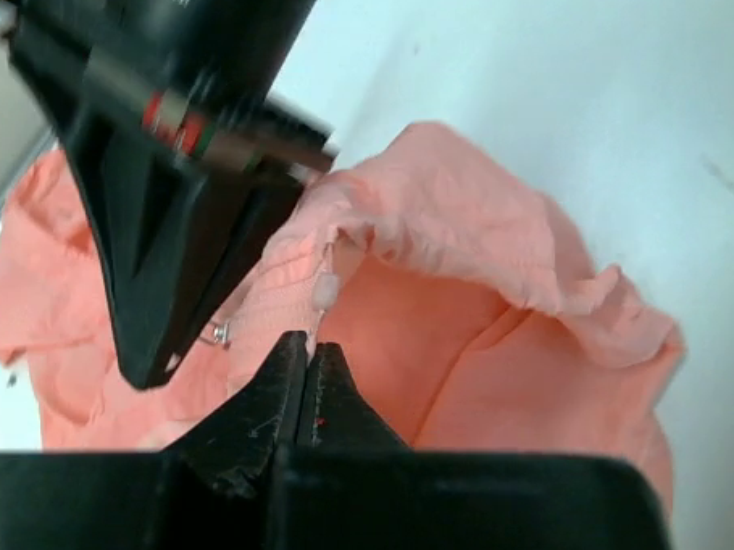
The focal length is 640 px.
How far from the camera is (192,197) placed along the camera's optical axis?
0.179 m

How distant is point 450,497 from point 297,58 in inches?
24.97

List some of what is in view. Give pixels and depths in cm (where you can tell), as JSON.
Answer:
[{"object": "jacket", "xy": [499, 263], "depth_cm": 28.7}, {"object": "small metal ring", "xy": [216, 331]}]

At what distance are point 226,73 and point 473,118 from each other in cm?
36.6

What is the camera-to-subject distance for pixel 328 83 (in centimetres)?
59.0

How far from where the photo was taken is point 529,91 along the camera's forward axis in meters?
0.518

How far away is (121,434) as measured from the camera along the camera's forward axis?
15.17 inches

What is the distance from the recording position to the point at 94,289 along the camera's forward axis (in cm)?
50.3

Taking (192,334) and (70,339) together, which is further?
(70,339)

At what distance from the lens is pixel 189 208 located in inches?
7.13

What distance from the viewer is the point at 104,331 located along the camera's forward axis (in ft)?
1.563

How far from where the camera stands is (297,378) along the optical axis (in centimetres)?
11.6

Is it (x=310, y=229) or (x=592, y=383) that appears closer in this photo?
(x=310, y=229)

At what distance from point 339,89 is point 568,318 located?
33.8cm

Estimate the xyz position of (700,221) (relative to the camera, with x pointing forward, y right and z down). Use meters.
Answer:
(0.421, 0.217, -0.035)

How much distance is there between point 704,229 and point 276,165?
33.0 cm

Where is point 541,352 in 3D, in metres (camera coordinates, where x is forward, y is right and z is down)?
(0.387, 0.105, 0.047)
